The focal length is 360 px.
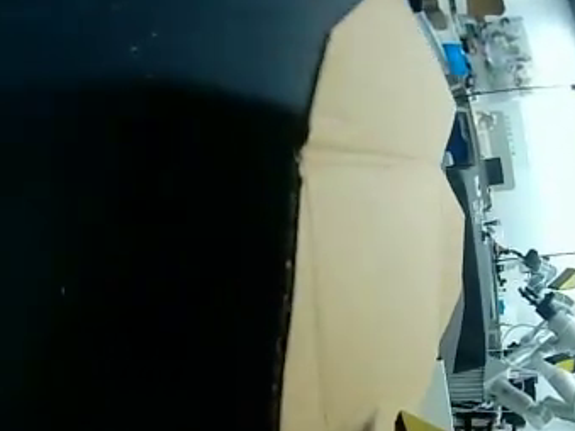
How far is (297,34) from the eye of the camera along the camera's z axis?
0.660 ft

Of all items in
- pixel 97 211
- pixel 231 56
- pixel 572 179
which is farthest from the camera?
pixel 572 179

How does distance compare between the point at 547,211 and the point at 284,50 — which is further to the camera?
the point at 547,211

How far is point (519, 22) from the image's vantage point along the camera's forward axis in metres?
3.469

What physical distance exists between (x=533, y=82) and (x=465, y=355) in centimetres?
411.9

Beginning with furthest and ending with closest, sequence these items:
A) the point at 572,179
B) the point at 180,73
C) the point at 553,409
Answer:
1. the point at 572,179
2. the point at 553,409
3. the point at 180,73

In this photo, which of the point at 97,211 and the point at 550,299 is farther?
the point at 550,299

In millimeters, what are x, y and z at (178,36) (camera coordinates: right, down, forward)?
(-44, -70, 121)

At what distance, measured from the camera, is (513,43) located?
11.762 feet

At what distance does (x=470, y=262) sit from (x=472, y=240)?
76 millimetres

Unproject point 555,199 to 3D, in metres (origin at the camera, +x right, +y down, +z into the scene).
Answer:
(3.299, -0.373, 3.589)

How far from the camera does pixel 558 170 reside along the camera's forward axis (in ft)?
11.568

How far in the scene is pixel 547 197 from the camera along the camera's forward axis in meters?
3.652

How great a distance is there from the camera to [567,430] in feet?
10.873

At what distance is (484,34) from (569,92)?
4.317 feet

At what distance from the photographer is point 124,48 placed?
0.100 metres

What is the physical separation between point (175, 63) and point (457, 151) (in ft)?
13.853

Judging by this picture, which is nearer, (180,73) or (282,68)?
(180,73)

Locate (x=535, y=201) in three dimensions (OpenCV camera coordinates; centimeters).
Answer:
(306.7, -32.5, 374.4)

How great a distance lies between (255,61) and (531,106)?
4.770 meters

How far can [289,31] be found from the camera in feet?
0.632

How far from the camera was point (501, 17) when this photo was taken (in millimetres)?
3577

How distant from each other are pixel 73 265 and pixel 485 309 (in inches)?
55.10
